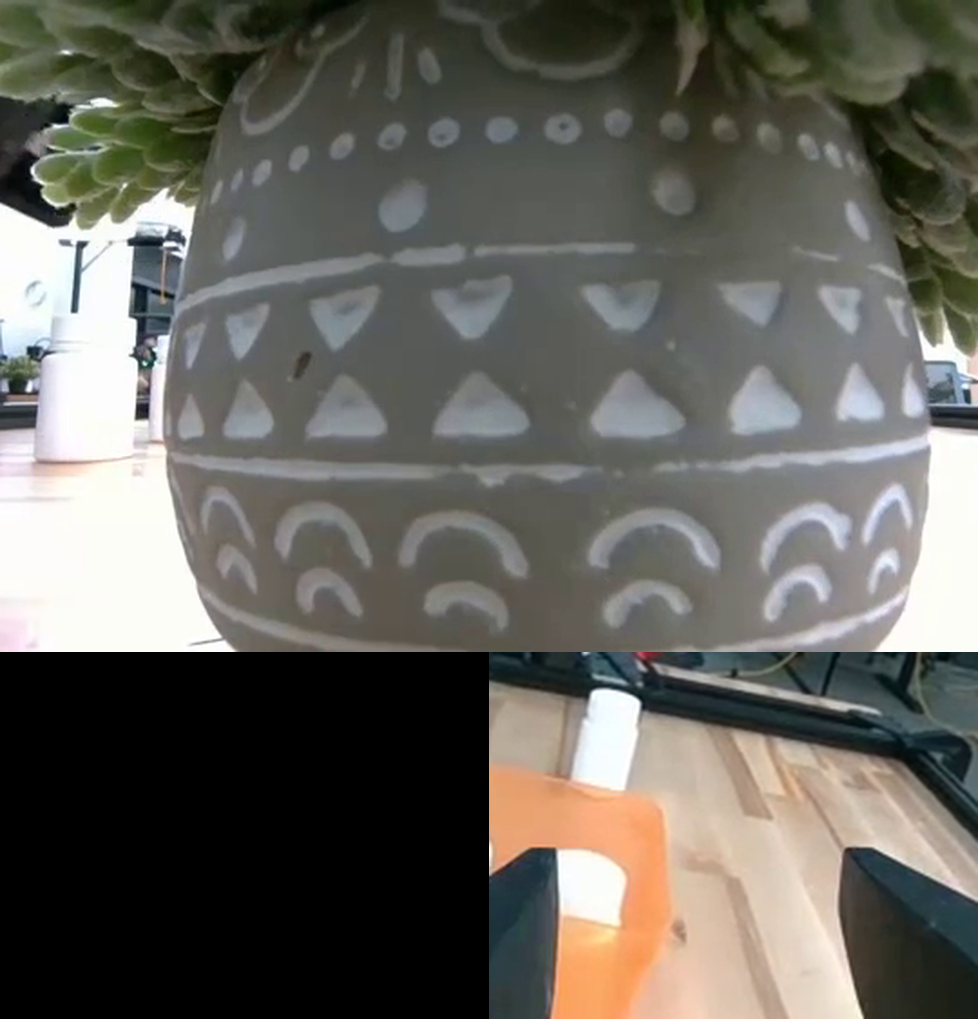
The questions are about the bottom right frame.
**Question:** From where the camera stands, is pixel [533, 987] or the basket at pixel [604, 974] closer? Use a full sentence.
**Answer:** In this photo, of pixel [533, 987] and the basket at pixel [604, 974], the one closer to the camera is pixel [533, 987].

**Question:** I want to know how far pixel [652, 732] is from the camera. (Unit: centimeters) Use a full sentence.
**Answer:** Along the camera's viewing axis, pixel [652, 732] is 70.9 cm out.

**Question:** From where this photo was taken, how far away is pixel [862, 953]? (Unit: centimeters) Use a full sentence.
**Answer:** The camera is separated from pixel [862, 953] by 10.4 cm.

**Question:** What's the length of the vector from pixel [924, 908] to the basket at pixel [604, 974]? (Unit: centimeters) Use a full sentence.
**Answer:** distance from pixel [924, 908] to the basket at pixel [604, 974] is roughly 23.6 cm

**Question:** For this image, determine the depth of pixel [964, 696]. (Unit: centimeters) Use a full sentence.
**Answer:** The distance between the camera and pixel [964, 696] comes out to 423.0 cm.

